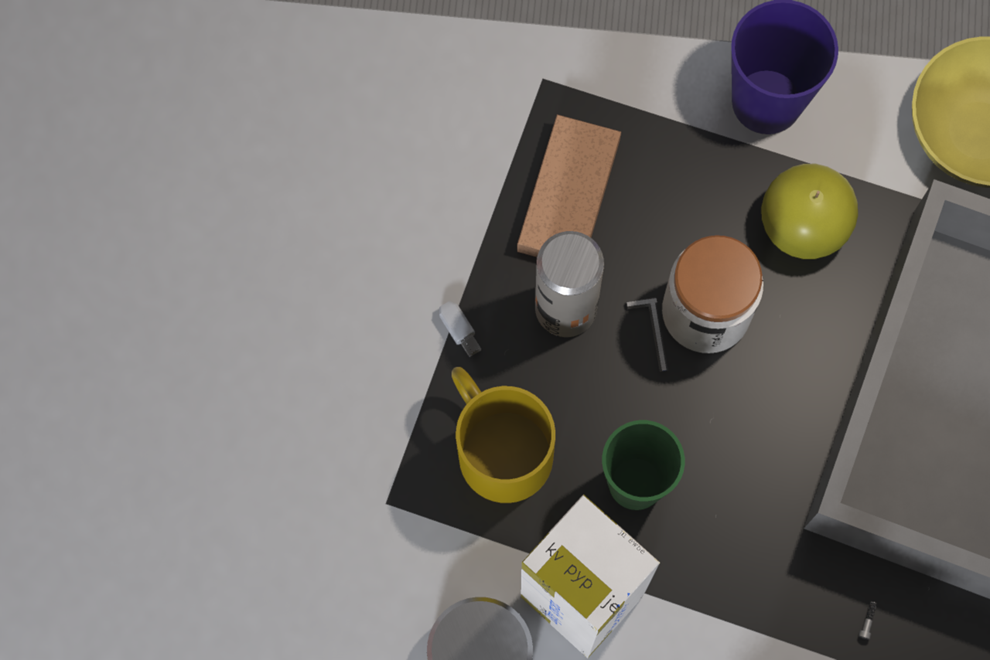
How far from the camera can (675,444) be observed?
1.466 metres

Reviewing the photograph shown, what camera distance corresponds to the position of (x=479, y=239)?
1.609m

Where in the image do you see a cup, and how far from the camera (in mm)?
[780, 63], 1630 mm

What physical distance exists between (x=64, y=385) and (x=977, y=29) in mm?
1550

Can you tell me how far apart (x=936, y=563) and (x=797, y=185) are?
329 millimetres

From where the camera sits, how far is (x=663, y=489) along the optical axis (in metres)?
1.504

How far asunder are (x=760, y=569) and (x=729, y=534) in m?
0.038

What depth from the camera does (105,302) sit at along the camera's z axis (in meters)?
1.598

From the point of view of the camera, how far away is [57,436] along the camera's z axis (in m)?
1.566

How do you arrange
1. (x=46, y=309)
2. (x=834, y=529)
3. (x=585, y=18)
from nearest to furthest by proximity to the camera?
(x=834, y=529) → (x=46, y=309) → (x=585, y=18)

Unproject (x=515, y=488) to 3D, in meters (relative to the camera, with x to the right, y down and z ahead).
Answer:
(0.016, 0.127, 1.487)

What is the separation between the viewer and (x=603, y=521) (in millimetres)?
1343

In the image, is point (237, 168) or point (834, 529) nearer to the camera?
point (834, 529)

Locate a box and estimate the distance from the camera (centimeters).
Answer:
[585,576], 133.2 centimeters

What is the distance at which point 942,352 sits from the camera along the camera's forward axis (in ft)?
5.164

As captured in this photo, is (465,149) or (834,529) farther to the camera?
(465,149)

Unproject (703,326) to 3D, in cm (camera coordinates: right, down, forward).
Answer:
(16.8, -0.3, 150.0)

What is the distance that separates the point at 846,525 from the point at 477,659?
0.311m

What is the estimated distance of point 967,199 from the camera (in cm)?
153.5
